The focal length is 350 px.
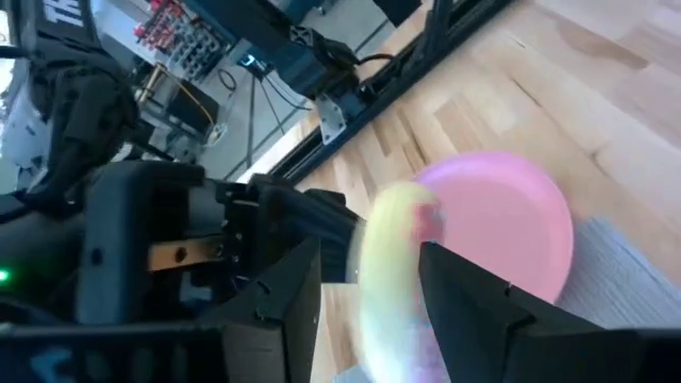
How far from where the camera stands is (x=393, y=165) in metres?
0.469

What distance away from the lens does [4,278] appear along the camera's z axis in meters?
0.143

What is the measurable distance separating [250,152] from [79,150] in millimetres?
3125

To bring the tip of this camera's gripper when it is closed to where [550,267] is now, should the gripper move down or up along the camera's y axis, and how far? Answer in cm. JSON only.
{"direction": "down", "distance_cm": 3.7}

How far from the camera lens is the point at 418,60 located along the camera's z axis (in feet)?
1.654

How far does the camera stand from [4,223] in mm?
156

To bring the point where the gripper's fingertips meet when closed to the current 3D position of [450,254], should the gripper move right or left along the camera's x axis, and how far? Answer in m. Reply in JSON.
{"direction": "right", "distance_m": 0.019}

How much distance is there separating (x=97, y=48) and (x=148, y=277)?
0.191 meters

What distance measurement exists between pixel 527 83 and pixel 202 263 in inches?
15.06

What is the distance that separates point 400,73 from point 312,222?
423mm

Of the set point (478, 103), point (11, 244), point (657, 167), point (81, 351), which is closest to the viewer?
point (81, 351)

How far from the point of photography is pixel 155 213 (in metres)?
0.127

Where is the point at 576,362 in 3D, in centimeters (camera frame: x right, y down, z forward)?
(3.2, 2.3, 4.6)

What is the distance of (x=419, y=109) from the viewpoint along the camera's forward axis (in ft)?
1.600

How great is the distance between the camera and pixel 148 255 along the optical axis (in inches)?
4.39

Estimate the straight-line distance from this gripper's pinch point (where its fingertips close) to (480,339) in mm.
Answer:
45

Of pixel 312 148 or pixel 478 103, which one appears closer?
pixel 478 103

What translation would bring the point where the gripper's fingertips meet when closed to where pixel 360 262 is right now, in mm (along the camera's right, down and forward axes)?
(-4, 5, 15)

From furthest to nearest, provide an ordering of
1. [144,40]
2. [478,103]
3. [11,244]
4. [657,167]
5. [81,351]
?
1. [144,40]
2. [478,103]
3. [657,167]
4. [11,244]
5. [81,351]

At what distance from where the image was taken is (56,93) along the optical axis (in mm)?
183

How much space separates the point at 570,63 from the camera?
35.2cm

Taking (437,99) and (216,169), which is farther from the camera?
(216,169)

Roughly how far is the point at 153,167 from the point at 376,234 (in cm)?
7.8

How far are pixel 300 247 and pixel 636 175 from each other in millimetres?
295

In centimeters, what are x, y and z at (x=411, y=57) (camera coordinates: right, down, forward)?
(10.2, -20.6, 51.7)

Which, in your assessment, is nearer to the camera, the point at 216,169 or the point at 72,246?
the point at 72,246

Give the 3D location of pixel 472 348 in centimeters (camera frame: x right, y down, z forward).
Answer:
(2.8, 3.3, 7.3)
